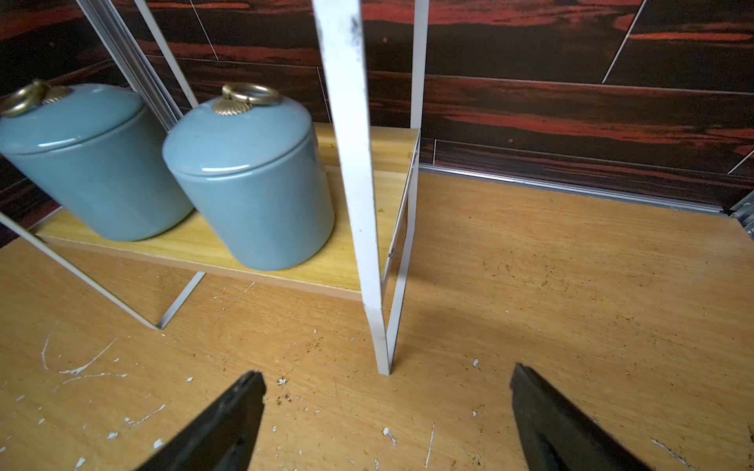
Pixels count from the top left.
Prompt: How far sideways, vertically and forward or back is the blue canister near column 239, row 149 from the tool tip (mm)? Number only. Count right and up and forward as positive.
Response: -67, +66, +62

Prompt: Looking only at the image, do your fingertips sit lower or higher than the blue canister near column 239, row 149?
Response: lower

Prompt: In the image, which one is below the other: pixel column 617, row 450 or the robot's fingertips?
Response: pixel column 617, row 450

